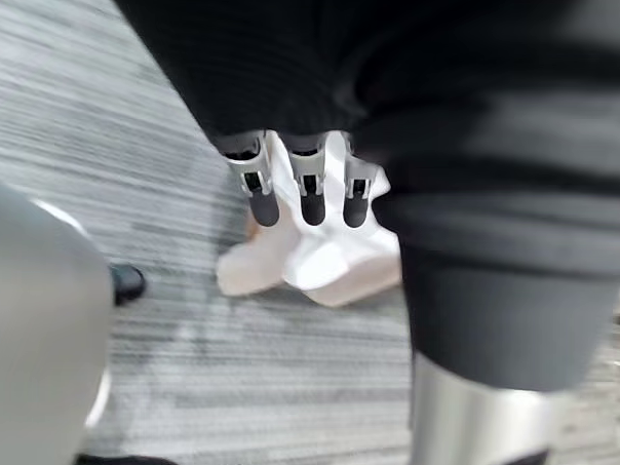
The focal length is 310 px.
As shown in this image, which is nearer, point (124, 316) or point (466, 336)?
point (466, 336)

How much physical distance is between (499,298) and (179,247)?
555 mm

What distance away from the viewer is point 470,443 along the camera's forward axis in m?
0.069

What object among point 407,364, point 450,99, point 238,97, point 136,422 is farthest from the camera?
point 407,364

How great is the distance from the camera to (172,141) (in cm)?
55.7

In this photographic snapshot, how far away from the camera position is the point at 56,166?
19.38 inches

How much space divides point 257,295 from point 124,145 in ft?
1.104

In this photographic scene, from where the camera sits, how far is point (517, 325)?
59mm

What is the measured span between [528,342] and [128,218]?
0.573m

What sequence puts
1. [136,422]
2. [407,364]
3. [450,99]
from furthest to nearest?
[407,364] → [136,422] → [450,99]

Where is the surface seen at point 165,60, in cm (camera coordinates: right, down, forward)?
(-3.2, -3.8, 7.3)

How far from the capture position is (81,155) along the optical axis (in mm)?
505

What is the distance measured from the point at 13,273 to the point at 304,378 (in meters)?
0.563

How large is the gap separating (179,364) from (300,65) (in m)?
0.584

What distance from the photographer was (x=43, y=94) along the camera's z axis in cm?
49.5

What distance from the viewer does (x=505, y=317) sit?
6.0 cm

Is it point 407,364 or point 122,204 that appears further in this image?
point 407,364

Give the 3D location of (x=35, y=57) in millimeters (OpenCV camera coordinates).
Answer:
(-414, -263, 496)

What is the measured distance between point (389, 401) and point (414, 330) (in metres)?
0.751

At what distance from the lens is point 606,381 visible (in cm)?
92.3

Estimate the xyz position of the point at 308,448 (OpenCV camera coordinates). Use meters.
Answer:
(-0.003, 0.443, 0.625)

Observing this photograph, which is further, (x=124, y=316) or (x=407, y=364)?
(x=407, y=364)

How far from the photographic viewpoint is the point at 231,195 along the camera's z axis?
1.953 feet
